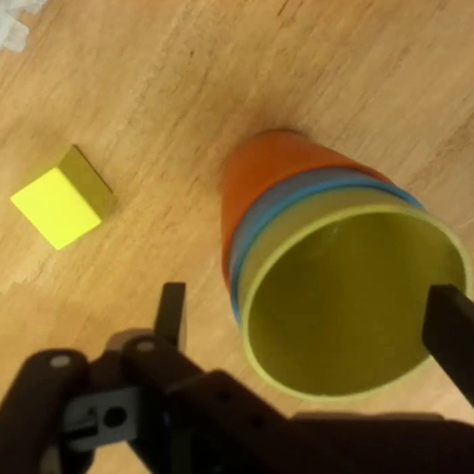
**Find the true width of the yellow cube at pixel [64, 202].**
I'd say 1.6 in.

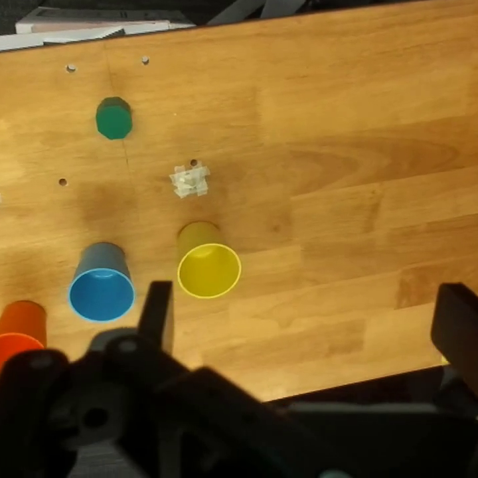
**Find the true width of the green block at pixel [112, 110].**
I'd say 1.5 in.

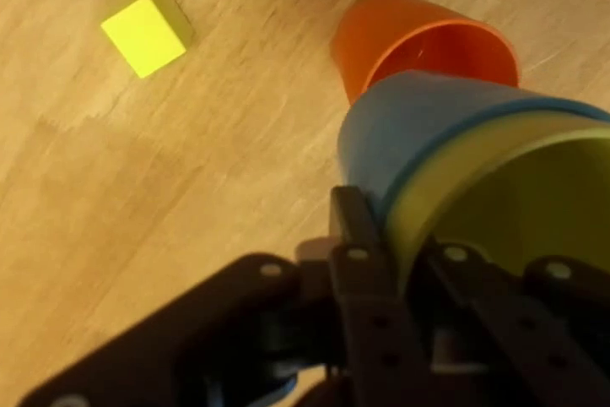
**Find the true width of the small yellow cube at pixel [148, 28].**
I'd say 1.5 in.

